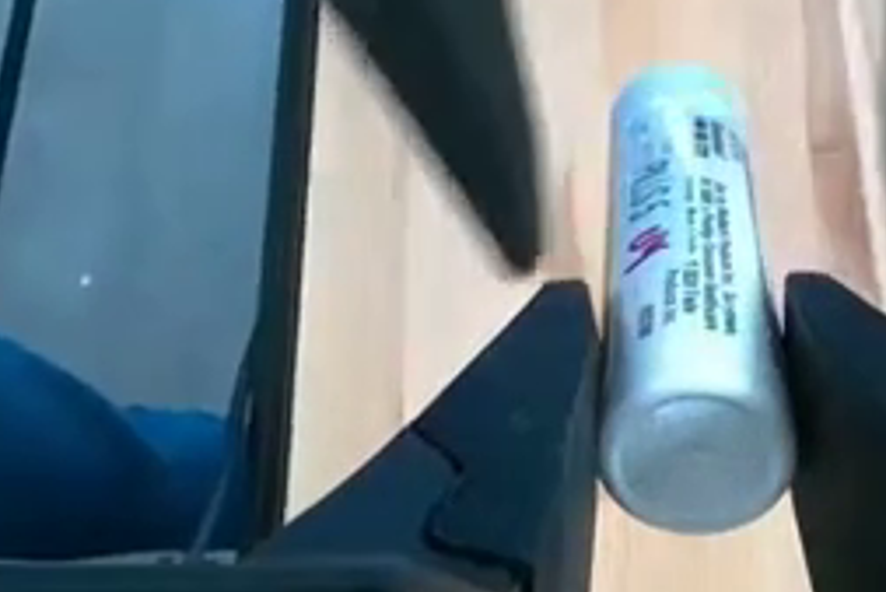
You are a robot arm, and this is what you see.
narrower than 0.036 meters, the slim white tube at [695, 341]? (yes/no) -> yes
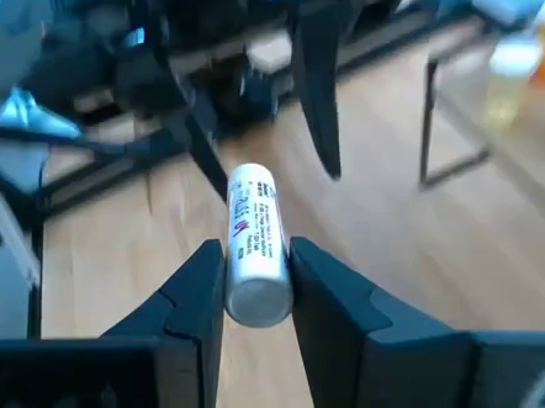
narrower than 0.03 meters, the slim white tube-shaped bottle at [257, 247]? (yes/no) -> yes
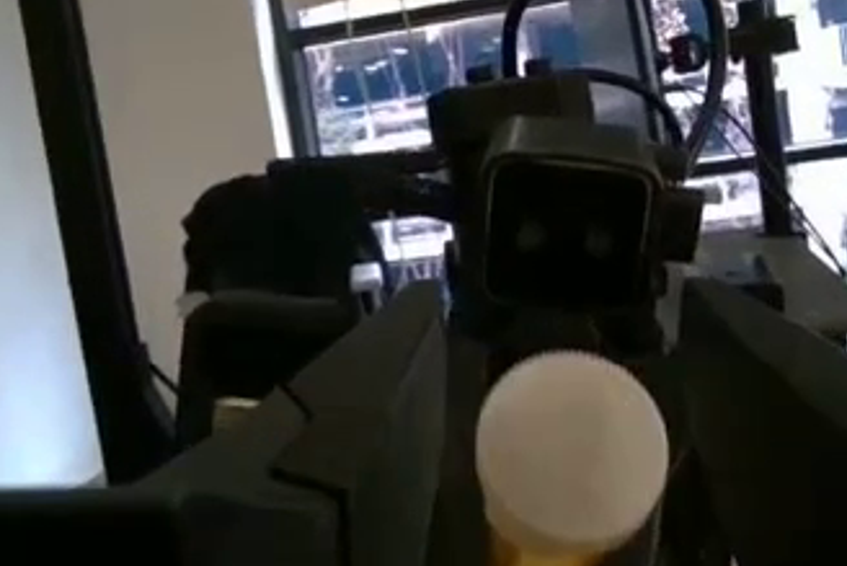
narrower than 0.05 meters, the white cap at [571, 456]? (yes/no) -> yes
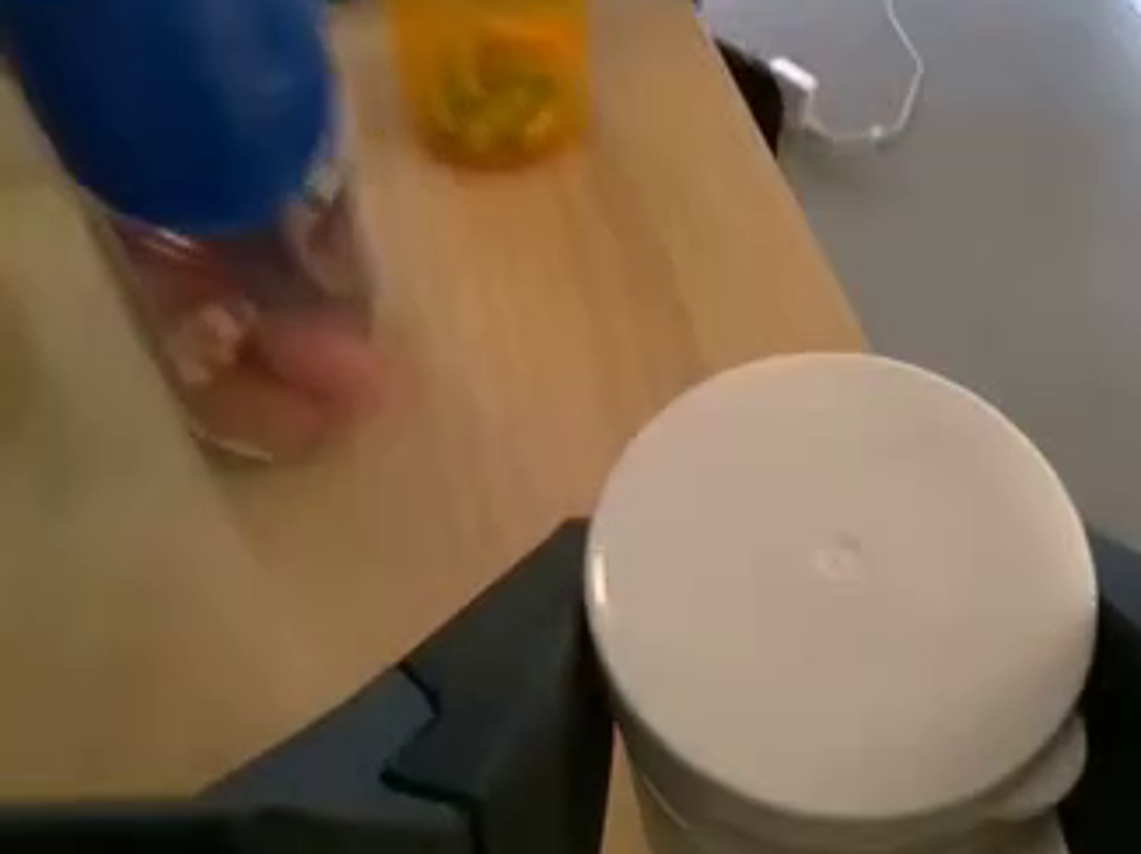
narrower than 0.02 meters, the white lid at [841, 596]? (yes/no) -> no
